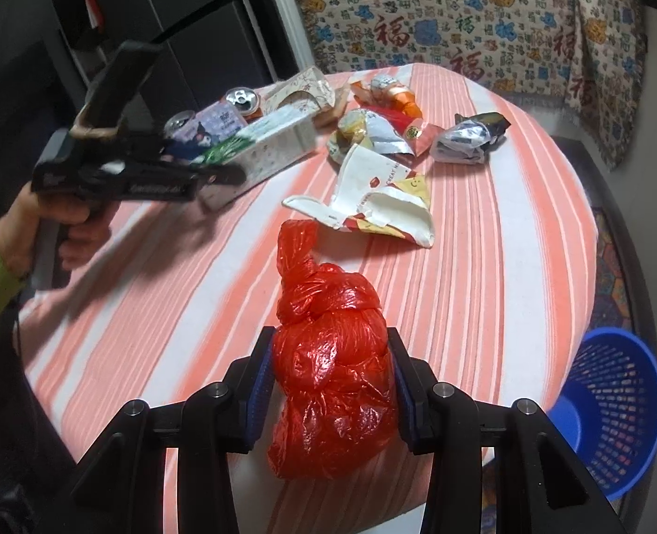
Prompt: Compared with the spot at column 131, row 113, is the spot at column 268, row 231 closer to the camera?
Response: Yes

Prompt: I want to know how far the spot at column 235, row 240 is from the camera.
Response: 200 mm

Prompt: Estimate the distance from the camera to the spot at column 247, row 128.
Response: 240 mm

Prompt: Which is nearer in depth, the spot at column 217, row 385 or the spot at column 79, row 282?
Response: The spot at column 217, row 385

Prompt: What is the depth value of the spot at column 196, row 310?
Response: 169 mm

